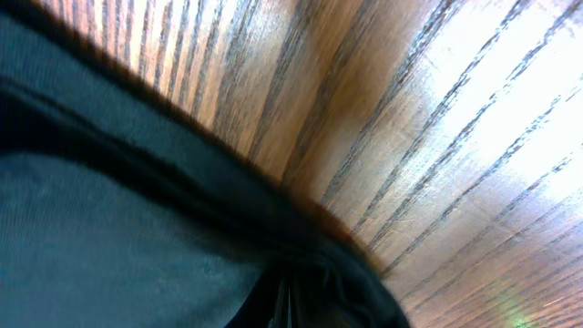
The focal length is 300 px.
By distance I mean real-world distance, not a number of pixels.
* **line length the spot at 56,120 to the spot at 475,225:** 112 millimeters
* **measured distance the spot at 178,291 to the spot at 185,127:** 70 millimeters
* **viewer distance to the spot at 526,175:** 69 millimeters
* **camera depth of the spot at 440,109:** 62 millimeters
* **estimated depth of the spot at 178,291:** 109 millimeters
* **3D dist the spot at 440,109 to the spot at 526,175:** 28 millimeters
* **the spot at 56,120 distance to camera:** 74 millimeters
